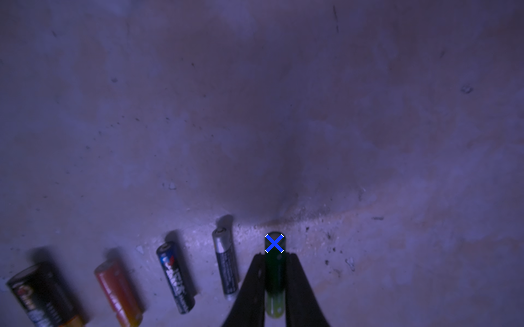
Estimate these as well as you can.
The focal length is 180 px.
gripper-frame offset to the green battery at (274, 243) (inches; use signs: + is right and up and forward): [-0.1, 0.8, -0.2]
